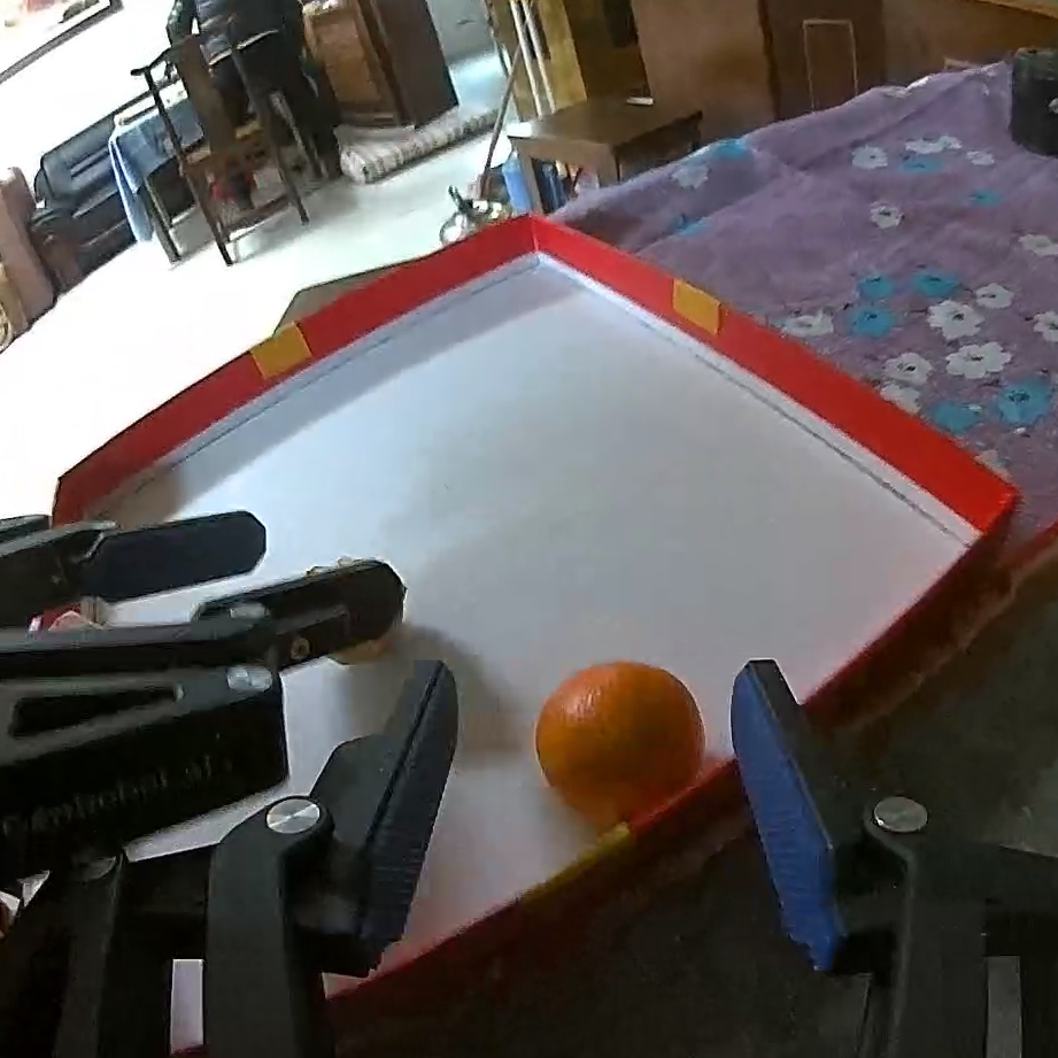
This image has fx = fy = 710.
the orange @ x=618, y=739 measured width ... 3.4 centimetres
the orange @ x=618, y=739 range from camera ... 13.1 centimetres
the purple flowered sheet @ x=1045, y=308 → the orange @ x=618, y=739 length ... 25.0 centimetres
distance camera to the purple flowered sheet ... 24.2 centimetres
